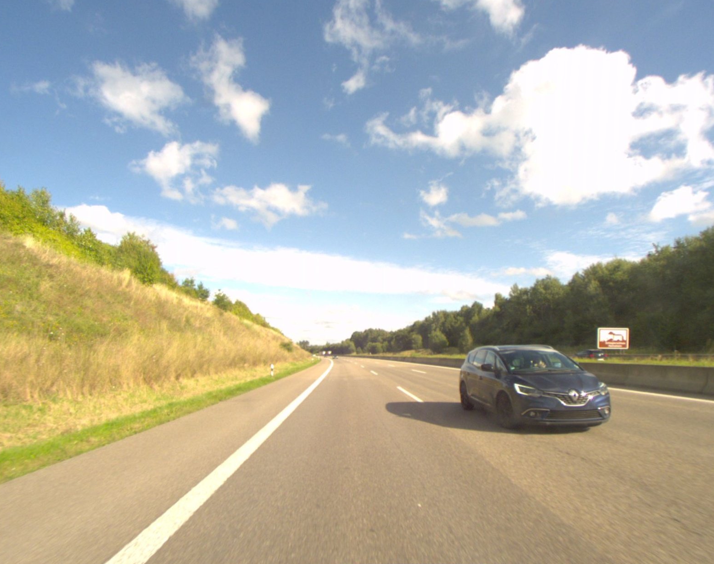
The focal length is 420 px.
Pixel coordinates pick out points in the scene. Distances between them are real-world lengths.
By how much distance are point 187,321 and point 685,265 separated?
65690mm

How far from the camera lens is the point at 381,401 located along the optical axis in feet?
45.6

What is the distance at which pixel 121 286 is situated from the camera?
32354 millimetres

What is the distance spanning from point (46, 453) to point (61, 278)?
1794 centimetres

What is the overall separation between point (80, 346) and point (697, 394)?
19.6 meters

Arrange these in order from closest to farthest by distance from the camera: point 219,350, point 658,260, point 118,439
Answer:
point 118,439
point 219,350
point 658,260

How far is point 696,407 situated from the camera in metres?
10.5

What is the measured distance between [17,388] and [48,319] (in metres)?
8.59

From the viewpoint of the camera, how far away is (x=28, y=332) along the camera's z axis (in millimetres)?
14164

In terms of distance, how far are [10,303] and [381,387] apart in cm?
1542

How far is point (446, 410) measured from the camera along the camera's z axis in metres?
11.3

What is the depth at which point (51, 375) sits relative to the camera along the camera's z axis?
37.4ft

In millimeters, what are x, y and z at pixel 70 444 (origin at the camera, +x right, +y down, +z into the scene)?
(-5707, 3219, 7641)

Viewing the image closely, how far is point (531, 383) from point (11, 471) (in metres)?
10.2

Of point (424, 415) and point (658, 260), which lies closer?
point (424, 415)

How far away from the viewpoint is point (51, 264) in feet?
79.7

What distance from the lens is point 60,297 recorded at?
19.9 meters

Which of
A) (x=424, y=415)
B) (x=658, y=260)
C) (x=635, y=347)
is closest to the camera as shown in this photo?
(x=424, y=415)

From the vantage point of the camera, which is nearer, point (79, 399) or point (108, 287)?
point (79, 399)

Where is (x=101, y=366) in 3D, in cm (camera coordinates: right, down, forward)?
(-969, 323, 1513)

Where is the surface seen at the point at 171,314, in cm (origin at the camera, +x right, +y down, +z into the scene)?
(-1480, 281, 3267)

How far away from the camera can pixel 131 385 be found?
15181 mm

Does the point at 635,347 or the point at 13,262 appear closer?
the point at 13,262
